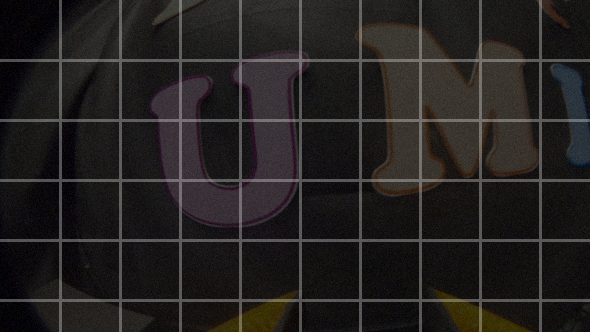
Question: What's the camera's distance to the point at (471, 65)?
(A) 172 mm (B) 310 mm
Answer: (B)

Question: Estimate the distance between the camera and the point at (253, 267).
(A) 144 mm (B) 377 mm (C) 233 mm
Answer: (B)

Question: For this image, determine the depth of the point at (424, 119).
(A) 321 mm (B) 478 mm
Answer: (A)

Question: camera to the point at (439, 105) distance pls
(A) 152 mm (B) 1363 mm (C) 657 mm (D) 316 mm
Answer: (D)

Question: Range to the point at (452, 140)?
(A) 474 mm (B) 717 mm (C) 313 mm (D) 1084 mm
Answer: (C)

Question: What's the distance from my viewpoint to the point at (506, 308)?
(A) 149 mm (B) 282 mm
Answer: (B)

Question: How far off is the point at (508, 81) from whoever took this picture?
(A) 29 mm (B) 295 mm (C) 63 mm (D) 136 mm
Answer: (B)

